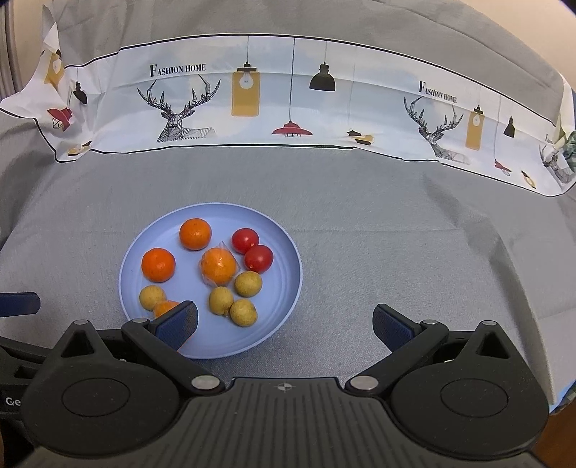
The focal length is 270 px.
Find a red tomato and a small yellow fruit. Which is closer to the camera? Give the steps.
Red tomato: at (244, 238), depth ~ 31.0 cm
Small yellow fruit: at (151, 295), depth ~ 25.1 cm
Compare the depths: 25.1 < 31.0
Answer: small yellow fruit
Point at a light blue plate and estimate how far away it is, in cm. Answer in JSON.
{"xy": [216, 337], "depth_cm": 25.0}
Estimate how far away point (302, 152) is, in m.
0.482
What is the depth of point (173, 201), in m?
0.376
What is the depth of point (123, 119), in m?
0.515
